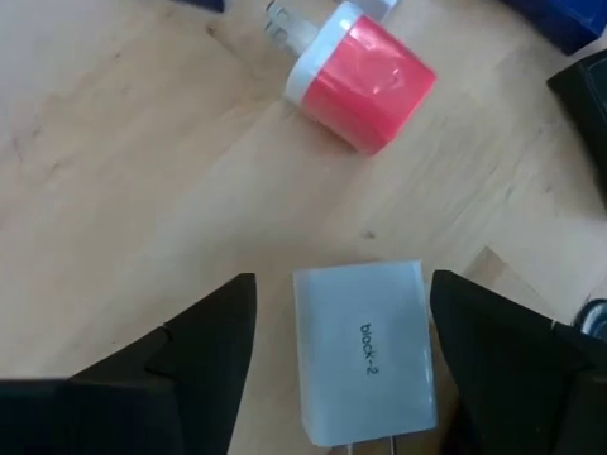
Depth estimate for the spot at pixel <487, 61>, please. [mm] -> 153mm
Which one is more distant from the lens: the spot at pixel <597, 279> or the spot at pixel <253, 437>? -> the spot at pixel <597, 279>
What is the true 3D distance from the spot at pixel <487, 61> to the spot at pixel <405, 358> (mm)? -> 115mm
